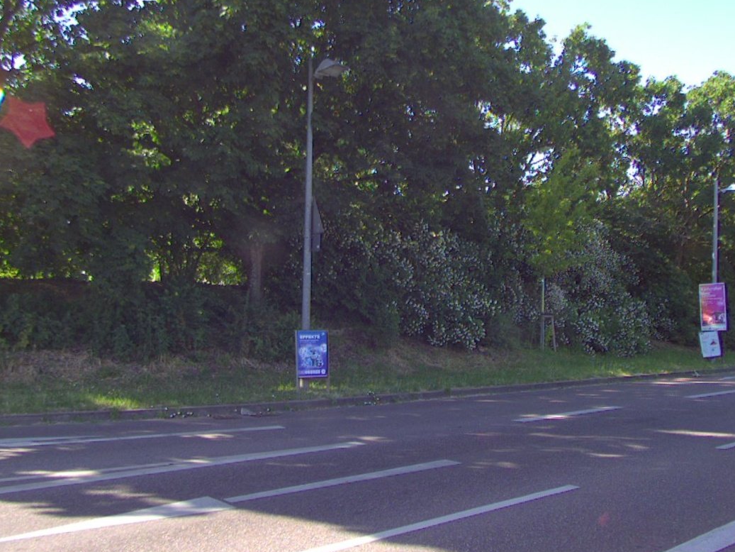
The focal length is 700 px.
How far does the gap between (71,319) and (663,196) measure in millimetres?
26744

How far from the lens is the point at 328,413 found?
11467 millimetres

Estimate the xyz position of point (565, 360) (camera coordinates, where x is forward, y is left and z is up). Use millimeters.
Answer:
(21567, -5925, -2460)

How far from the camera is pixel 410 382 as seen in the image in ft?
49.0

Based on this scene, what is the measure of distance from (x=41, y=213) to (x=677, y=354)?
21.9 meters

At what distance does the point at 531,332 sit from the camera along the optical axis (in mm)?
23457

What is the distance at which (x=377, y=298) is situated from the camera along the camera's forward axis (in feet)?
65.3

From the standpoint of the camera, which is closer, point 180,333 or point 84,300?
point 180,333

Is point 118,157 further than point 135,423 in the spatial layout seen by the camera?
Yes

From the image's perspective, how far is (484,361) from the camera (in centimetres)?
2020

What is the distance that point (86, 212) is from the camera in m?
12.4

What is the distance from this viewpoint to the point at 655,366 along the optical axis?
833 inches

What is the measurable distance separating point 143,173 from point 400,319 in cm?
853

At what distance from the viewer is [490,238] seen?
2515 centimetres

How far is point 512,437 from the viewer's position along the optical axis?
29.9 ft

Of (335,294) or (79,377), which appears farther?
(335,294)

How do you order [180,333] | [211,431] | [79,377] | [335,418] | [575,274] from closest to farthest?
[211,431] → [335,418] → [79,377] → [180,333] → [575,274]

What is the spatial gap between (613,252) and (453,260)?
9.70 meters

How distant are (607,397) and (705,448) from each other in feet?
18.9

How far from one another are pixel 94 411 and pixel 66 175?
12.8 feet

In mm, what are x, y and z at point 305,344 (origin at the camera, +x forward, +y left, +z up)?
(13393, 1189, -1260)

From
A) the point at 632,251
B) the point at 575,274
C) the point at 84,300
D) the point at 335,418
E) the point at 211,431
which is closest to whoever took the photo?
the point at 211,431

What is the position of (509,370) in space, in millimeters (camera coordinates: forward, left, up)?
(18081, -3589, -2304)
